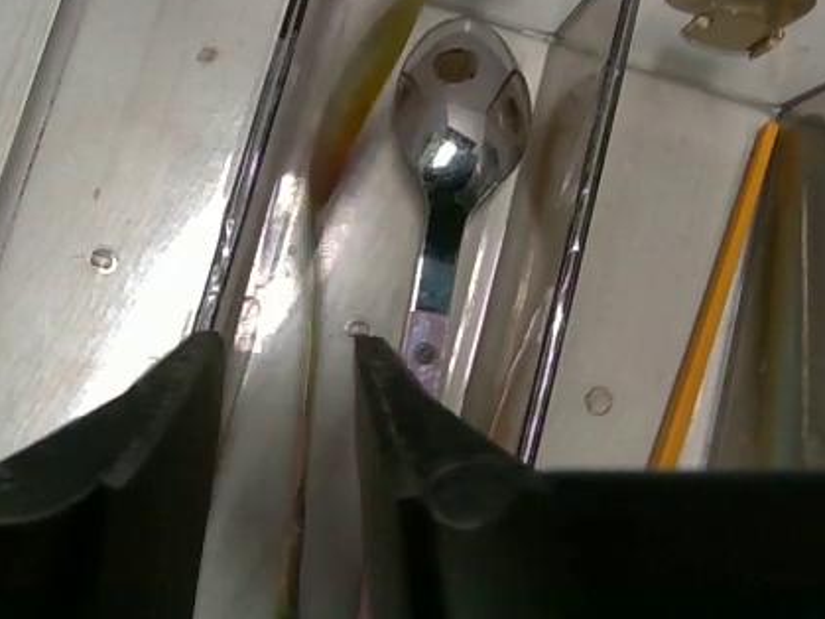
**Ignoring left-right and up-down, how far ahead of the fingers along the tool axis is the glossy silver spoon at (459, 140) (cm)?**
9.3

**In this picture, the glossy silver spoon at (459, 140) is left of the gripper or right?**
right

